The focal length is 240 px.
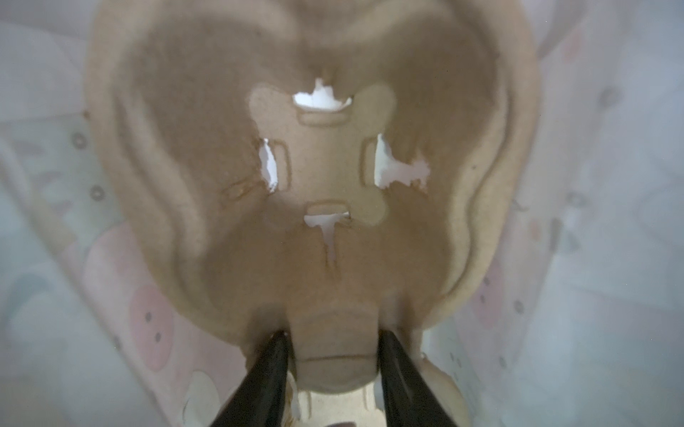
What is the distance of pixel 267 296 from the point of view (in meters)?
0.091

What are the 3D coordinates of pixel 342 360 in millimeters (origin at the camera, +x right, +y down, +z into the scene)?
(3, 52, 88)

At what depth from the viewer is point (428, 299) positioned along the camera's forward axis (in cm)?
8.6

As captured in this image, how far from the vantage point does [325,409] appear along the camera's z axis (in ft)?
0.310

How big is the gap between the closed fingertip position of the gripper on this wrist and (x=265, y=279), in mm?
37

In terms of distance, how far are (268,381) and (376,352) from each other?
0.039 m

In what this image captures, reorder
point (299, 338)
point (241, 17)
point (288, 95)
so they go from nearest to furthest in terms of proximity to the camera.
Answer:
1. point (241, 17)
2. point (299, 338)
3. point (288, 95)

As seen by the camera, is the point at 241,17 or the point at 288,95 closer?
the point at 241,17

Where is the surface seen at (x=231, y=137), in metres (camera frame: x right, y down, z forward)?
(-0.040, -0.025, 0.093)

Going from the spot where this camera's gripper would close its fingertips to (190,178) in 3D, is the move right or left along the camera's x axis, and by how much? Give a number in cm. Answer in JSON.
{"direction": "left", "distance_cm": 4.6}

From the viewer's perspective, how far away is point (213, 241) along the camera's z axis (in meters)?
0.082

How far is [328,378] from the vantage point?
8.8 cm

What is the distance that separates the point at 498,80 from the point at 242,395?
0.102m

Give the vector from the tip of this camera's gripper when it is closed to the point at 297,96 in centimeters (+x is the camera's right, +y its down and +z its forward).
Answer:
(-1.7, -9.7, 1.0)

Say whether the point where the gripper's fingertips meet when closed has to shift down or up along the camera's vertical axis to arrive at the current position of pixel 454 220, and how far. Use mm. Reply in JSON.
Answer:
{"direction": "up", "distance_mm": 47}

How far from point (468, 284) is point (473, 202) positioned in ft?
0.087

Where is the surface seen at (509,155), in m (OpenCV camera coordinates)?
(0.048, -0.014, 0.066)

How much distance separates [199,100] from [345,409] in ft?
0.387

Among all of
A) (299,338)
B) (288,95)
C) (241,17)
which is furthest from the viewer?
(288,95)

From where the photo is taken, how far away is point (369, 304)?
87 mm

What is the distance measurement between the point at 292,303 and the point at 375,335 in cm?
3.2

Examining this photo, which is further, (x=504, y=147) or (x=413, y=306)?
(x=413, y=306)

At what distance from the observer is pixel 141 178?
0.066m

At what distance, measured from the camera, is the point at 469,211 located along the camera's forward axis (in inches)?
2.92

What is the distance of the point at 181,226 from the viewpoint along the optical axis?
0.073 m

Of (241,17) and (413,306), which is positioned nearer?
(241,17)

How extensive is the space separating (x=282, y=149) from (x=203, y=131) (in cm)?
3.9
